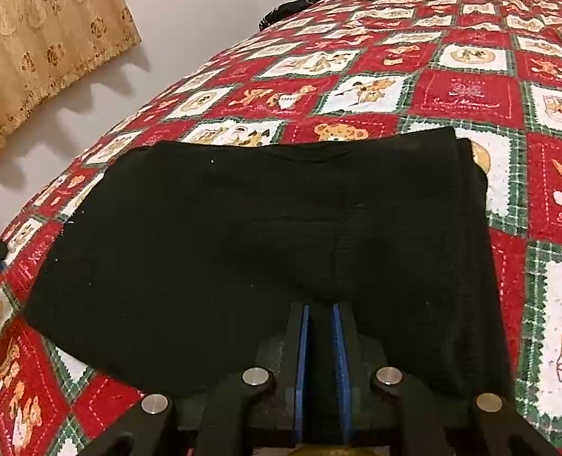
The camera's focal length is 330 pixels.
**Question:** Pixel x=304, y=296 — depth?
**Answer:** 14.2 cm.

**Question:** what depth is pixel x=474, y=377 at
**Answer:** Looks like 9.2 cm.

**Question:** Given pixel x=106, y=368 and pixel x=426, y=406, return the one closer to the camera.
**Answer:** Pixel x=426, y=406 is closest.

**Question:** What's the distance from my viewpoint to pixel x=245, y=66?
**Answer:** Depth: 48.5 cm.

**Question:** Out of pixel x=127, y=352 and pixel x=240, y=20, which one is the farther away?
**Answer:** Pixel x=240, y=20, by depth.

